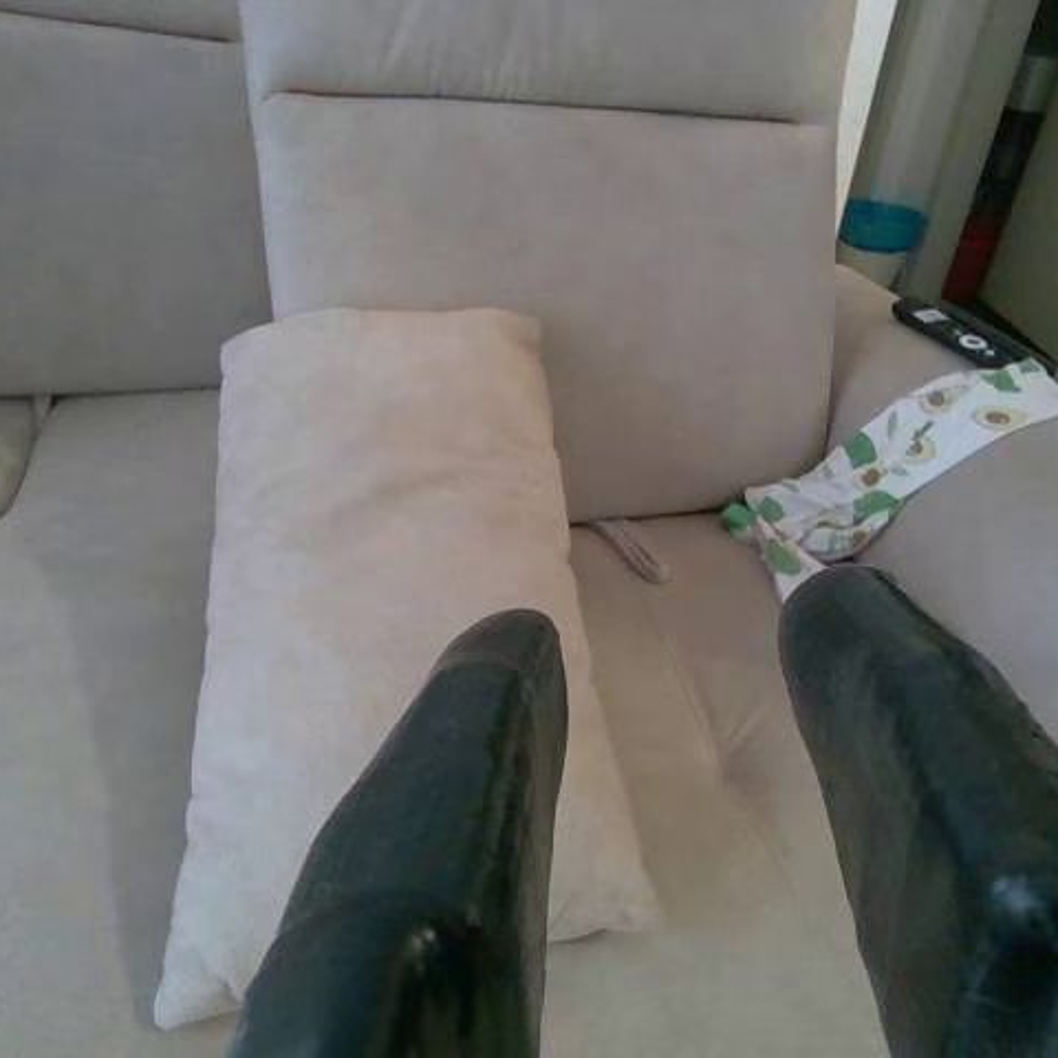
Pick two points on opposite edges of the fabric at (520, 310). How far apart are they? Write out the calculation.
True span ~ 55.5 cm
Edge pixels: (277, 300), (830, 324)
Apparent span = sqrt((830 - 277)**2 + (324 - 300)**2) = 554 px
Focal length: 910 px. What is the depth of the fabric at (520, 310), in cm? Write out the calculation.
Distance from the camera = focal length * true span / apparent span = 910 * 55.5 / 554 = 91.2 cm
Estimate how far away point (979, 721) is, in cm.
6.8
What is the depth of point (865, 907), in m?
0.079
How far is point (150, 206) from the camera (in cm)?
100.9
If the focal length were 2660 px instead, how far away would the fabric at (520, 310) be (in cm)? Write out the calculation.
Distance from the camera = focal length * true span / apparent span = 2660 * 55.5 / 554 = 266.5 cm
